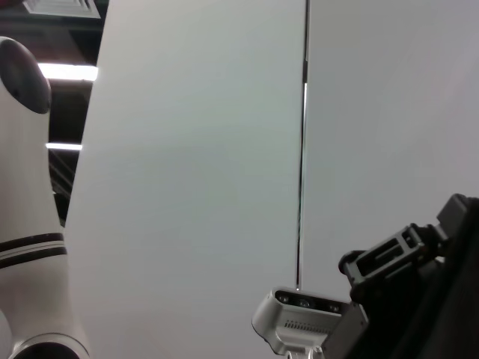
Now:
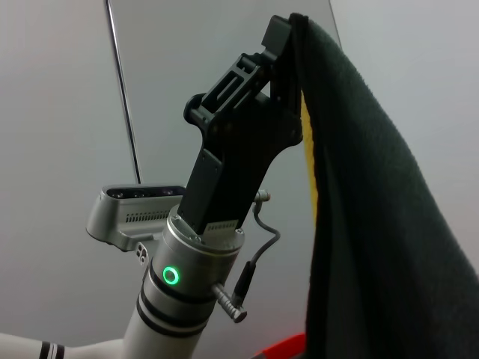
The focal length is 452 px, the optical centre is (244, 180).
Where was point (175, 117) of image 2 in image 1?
[339, 204]
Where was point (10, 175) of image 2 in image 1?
[184, 230]
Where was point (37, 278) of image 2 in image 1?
[186, 331]
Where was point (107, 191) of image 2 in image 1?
[275, 293]
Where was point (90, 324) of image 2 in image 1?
out of view
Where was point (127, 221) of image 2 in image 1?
[286, 325]
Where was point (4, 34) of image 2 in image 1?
[206, 108]
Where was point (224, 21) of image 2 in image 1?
[407, 117]
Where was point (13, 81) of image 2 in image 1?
[205, 149]
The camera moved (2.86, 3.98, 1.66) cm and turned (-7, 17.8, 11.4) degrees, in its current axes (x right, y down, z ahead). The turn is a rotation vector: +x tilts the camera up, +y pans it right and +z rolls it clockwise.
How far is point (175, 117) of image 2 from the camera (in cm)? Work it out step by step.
Same point in image 1: (339, 204)
Lens distortion: small
Corrected for the turn = (339, 204) rotated by (7, -17.8, -11.4) degrees = (195, 144)
Parallax in y = 144 - 117 = 27 px
Pixels from centre = 144 - 180 = -36 px
Depth = (focal length * move down - pixels from centre * move ahead) / parallax = (452 * 3.98 - (-36) * 1.66) / 27 = (1798.96 - (-59.76)) / 27 = 1858.72 / 27 = 68.8 cm
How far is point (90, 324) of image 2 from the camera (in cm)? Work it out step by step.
Same point in image 1: out of view, so can't triangulate
Depth ~ 60.7 cm
